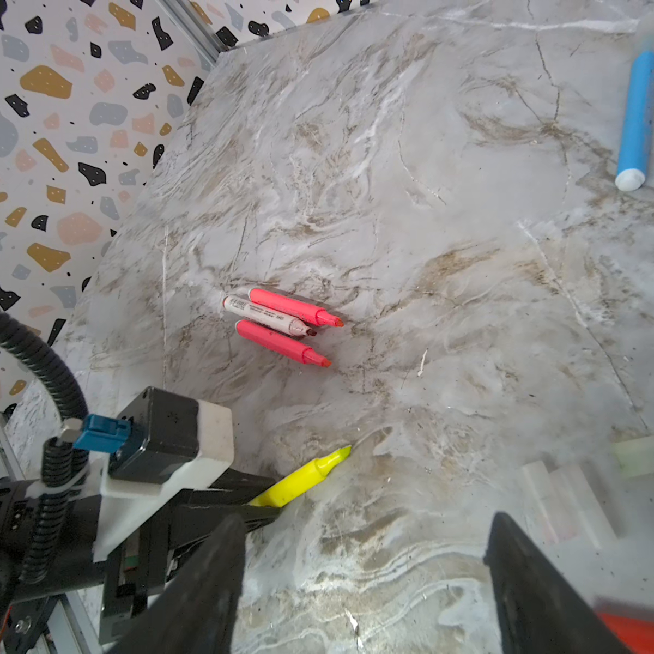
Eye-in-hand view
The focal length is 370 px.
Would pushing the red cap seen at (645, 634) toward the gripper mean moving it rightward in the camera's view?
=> No
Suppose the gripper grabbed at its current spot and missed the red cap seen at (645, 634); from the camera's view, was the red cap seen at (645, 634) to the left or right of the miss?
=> Right
